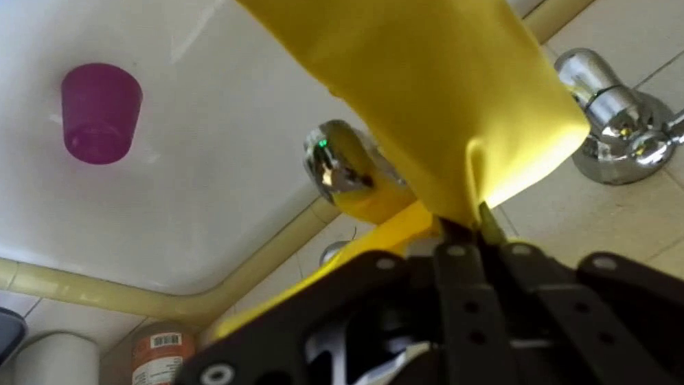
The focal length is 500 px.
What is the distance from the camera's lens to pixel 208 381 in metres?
0.086

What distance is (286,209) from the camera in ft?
1.798

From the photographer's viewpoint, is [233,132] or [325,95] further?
[233,132]

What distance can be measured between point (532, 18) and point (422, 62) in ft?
1.140

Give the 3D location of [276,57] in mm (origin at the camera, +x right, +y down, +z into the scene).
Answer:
(-73, -151, 562)

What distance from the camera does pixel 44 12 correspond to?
0.476 meters

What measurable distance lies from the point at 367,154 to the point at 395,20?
0.212ft

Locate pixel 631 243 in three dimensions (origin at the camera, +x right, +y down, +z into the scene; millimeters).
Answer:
(196, 35, 334)

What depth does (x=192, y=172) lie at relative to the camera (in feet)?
2.074

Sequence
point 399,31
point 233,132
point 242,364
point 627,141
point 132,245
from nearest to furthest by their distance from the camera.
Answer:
1. point 242,364
2. point 399,31
3. point 627,141
4. point 132,245
5. point 233,132

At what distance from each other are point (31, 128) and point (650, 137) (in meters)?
0.567

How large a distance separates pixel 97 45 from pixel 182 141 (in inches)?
5.77

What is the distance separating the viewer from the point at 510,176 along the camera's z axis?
149mm

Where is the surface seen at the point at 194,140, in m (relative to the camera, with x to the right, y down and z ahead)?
(-0.179, -0.064, 0.620)

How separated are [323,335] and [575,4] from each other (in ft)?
1.386

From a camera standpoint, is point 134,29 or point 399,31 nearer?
point 399,31

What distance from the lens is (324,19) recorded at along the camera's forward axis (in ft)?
0.463

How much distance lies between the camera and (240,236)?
576 mm

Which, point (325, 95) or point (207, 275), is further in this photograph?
point (207, 275)

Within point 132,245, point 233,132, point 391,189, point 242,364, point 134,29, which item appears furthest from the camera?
point 233,132

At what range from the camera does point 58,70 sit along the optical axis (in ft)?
1.708

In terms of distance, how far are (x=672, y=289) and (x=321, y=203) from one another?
43.7cm

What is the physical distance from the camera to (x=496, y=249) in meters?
0.128
